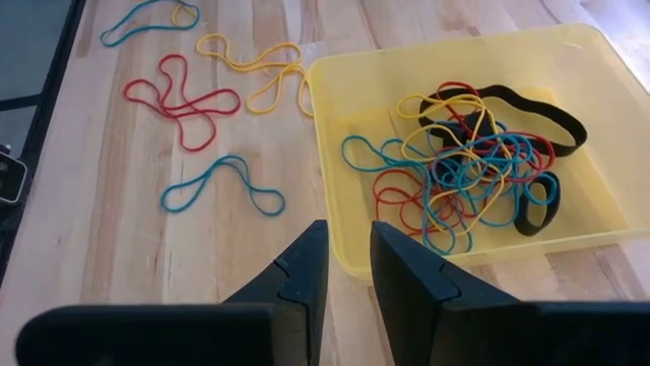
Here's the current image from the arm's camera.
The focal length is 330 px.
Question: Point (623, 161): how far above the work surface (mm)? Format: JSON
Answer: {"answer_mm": 19}

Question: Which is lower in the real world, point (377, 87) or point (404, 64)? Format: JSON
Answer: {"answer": "point (377, 87)"}

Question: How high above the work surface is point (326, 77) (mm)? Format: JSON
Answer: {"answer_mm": 48}

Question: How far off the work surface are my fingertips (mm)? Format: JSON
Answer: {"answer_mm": 163}

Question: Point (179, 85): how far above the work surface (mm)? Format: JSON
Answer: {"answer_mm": 0}

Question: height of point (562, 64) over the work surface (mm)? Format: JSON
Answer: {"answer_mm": 31}

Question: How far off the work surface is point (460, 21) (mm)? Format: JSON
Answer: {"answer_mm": 0}

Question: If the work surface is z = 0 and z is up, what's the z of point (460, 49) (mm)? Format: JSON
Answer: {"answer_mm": 55}

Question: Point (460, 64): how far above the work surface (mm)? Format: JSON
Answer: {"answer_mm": 38}

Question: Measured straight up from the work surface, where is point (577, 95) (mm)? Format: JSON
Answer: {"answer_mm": 19}

